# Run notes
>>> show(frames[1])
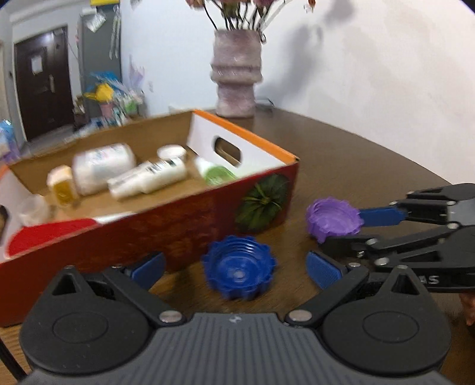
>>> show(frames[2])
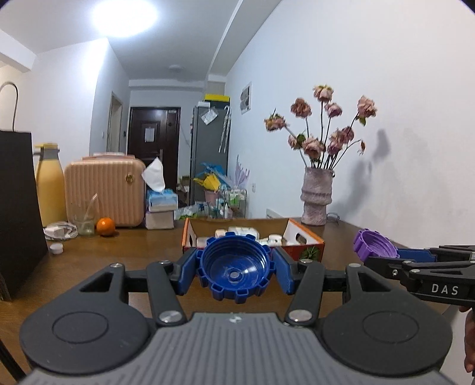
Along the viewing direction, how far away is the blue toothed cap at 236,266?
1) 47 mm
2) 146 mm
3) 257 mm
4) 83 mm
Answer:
2
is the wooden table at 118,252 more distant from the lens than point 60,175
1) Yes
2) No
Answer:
2
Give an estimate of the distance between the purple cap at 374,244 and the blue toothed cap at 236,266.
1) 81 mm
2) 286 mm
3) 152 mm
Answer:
3
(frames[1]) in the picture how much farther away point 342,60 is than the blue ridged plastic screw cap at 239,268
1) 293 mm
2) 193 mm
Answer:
1
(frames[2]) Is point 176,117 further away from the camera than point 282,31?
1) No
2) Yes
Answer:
2
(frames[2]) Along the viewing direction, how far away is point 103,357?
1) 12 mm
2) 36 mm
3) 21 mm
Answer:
2
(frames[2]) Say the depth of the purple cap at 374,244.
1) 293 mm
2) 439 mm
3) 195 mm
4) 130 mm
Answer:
3
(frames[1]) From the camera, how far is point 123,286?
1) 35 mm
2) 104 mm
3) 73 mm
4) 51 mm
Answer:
3
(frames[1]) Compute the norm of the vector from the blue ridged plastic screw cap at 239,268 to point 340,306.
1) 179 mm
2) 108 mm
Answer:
2
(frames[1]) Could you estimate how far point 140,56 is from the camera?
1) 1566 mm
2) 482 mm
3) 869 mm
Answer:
1
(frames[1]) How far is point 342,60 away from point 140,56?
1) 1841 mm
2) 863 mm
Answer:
1
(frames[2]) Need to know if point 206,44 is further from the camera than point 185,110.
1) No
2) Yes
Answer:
1
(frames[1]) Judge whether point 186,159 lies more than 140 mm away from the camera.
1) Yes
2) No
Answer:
1
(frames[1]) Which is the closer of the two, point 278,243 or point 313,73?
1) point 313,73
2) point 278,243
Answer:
2
